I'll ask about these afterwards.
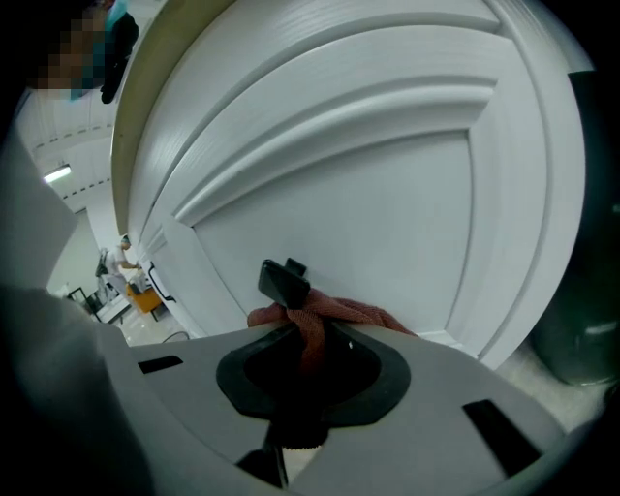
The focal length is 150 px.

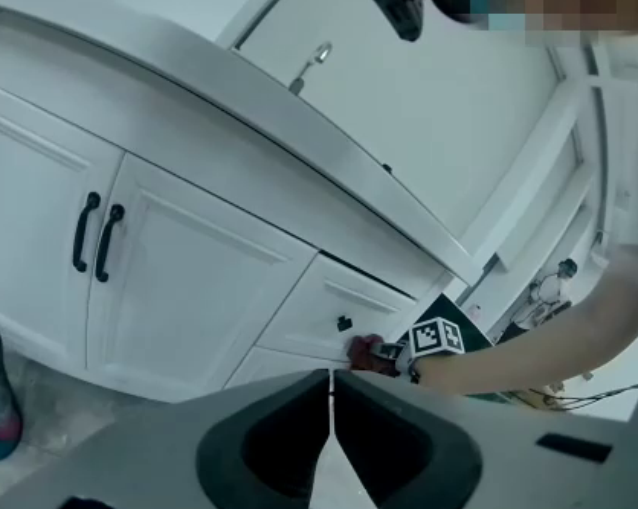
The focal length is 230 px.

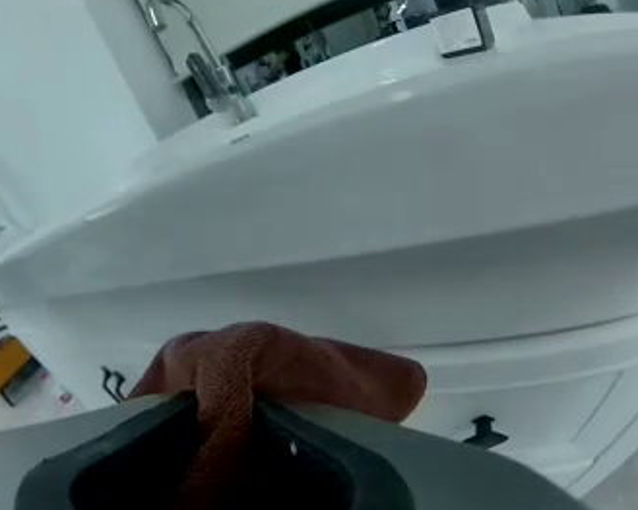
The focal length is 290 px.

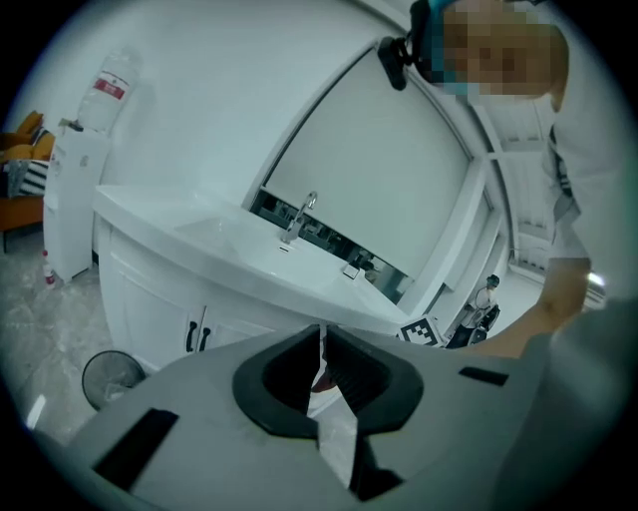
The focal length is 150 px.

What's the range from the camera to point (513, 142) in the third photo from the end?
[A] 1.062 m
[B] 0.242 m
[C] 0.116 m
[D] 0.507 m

A

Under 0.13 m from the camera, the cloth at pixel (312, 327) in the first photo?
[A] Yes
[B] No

A

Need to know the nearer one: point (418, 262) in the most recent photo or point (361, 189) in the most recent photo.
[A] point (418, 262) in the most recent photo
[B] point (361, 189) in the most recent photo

B

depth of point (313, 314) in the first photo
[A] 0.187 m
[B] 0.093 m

B

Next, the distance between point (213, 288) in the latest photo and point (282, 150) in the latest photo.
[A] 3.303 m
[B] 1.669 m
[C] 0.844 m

C

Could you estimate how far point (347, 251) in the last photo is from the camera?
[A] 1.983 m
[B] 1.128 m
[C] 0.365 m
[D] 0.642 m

B

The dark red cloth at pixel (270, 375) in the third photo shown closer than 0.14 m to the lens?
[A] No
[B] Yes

B

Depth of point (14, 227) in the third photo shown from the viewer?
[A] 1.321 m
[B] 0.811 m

B

